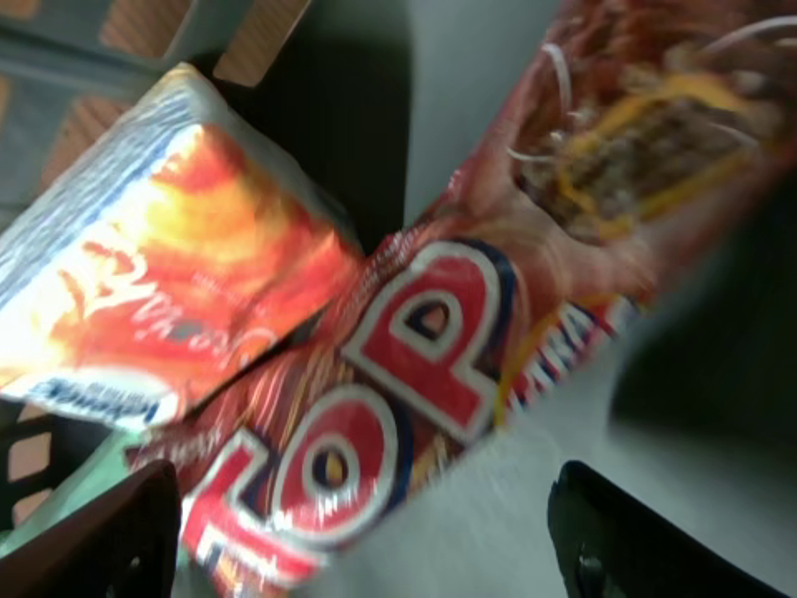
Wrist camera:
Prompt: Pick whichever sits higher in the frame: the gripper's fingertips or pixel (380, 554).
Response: the gripper's fingertips

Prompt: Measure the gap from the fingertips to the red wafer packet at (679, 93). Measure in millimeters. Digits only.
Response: 80

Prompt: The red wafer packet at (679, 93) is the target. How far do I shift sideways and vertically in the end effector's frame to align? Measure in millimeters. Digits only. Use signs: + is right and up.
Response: 45, 65

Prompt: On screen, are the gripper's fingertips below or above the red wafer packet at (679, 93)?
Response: below

